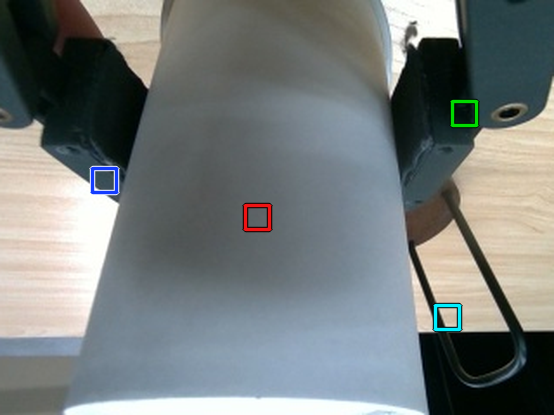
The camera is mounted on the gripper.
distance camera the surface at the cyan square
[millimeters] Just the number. 482
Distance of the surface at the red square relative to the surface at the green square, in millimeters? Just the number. 43
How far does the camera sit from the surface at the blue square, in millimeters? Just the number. 83
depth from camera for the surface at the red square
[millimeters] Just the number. 51
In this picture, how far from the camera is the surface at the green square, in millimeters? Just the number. 65
